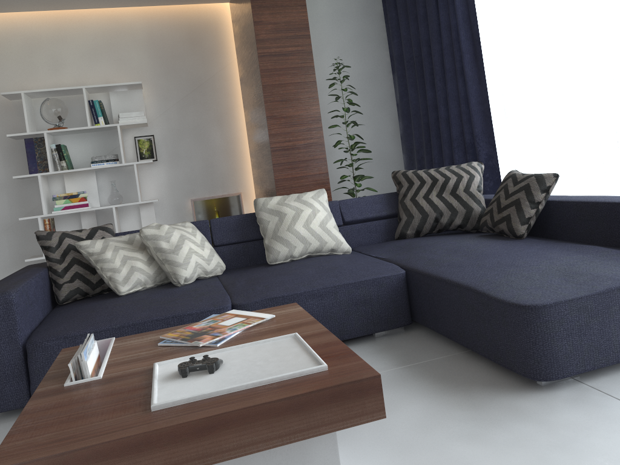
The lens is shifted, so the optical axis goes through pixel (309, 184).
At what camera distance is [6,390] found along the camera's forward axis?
2.10 meters

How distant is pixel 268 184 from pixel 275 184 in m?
0.28

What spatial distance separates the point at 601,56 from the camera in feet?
10.3

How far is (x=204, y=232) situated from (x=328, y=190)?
1.46 m

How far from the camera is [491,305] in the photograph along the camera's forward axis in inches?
75.1

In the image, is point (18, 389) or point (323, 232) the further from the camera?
point (323, 232)

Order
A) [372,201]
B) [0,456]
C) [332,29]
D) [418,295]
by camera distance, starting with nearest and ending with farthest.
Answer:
[0,456], [418,295], [372,201], [332,29]

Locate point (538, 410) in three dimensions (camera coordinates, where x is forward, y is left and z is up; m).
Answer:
(1.63, -0.69, -0.69)

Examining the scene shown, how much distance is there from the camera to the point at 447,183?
3.31 m

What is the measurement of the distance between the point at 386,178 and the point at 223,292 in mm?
3386

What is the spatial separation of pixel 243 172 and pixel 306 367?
4.17 m

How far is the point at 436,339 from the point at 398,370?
1.18 ft

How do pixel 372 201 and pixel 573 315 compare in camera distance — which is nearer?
pixel 573 315

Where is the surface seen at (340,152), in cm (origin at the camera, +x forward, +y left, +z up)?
(551, -32, 33)

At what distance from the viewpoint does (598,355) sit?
5.82ft

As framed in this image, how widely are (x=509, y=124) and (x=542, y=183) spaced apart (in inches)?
52.8

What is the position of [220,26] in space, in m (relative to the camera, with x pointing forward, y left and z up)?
(5.32, 0.89, 1.57)

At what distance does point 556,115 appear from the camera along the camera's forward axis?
11.6ft

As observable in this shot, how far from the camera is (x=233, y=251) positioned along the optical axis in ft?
10.4

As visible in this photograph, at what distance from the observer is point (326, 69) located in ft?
18.0

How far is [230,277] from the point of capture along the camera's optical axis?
2.87 meters

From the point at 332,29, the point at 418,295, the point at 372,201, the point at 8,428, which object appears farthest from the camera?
the point at 332,29

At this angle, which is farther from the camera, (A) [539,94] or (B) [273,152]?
(B) [273,152]
